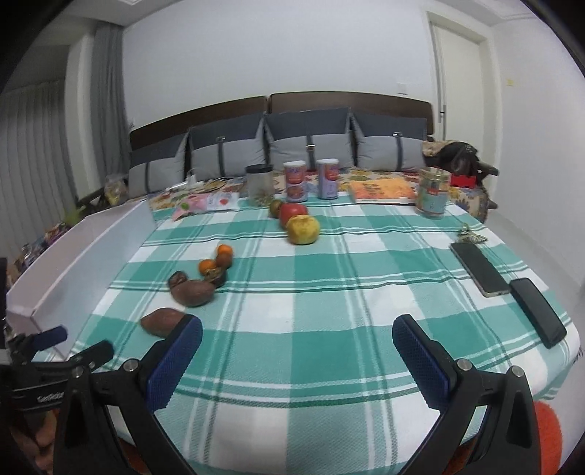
If this photo were printed on thin paper and viewed from the front, which side would the book be on, left or right?
=> Right
Leave the leftmost of the two items and take the other. Which one gets taken, the book or the red apple?
=> The book
If the camera's far clipping plane were pulled steadily inward, which of the yellow-green fruit at 303,228 or the book would get clipped first?
=> The book
Were the two exactly the same model, which would appear bigger in this gripper's view, the book or the yellow-green fruit at 303,228?
=> The yellow-green fruit
